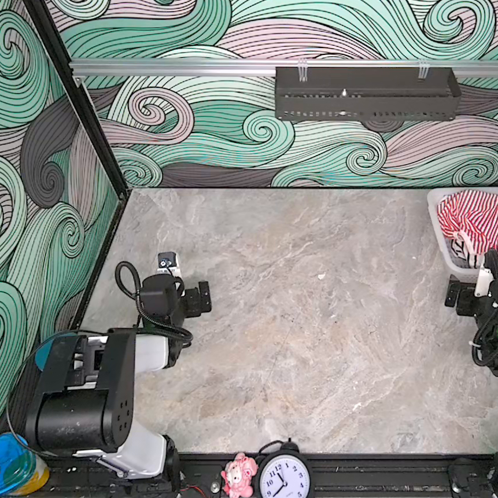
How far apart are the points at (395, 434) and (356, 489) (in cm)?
12.1
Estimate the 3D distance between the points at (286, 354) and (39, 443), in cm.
53.0
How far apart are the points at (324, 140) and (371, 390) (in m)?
0.64
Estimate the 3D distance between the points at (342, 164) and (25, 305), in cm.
84.1
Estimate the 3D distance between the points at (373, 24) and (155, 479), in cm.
94.2
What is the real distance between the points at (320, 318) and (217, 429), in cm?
31.7
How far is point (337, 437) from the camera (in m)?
0.81
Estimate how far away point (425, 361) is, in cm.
90.4
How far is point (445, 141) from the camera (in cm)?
115.8
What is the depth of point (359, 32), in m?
0.93
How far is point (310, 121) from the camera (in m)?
1.09
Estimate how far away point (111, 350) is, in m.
0.49
